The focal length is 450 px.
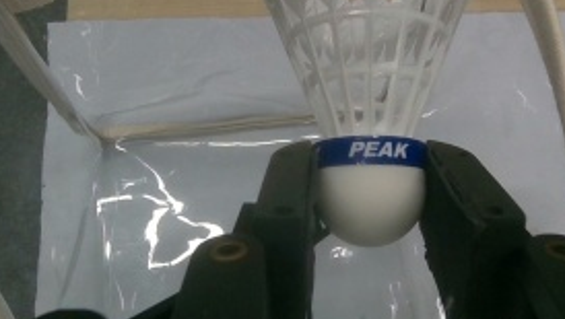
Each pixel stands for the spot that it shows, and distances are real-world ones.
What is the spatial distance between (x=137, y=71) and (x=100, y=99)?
34 mm

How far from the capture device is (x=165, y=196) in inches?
12.44

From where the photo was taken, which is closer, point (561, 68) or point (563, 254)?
point (563, 254)

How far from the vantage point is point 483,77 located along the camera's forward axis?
35.9 cm

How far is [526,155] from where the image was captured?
341 millimetres

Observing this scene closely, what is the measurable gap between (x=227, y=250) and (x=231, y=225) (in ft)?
0.79

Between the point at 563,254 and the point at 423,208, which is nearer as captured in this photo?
the point at 563,254

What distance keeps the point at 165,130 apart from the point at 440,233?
0.866 ft

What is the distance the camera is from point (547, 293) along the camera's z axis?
0.197 ft

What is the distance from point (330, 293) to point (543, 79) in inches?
10.11

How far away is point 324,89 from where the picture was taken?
0.10m

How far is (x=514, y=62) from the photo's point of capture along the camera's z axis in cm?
36.5

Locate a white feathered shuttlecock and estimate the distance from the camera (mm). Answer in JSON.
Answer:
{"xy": [372, 60], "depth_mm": 90}

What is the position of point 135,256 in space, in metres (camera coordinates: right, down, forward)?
(-0.096, 0.063, 0.304)

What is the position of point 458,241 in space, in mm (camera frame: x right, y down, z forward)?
(32, 15, 78)

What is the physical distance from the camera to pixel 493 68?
1.188ft

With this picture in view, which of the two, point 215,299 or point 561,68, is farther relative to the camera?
point 561,68

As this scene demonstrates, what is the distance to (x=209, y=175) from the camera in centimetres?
32.1
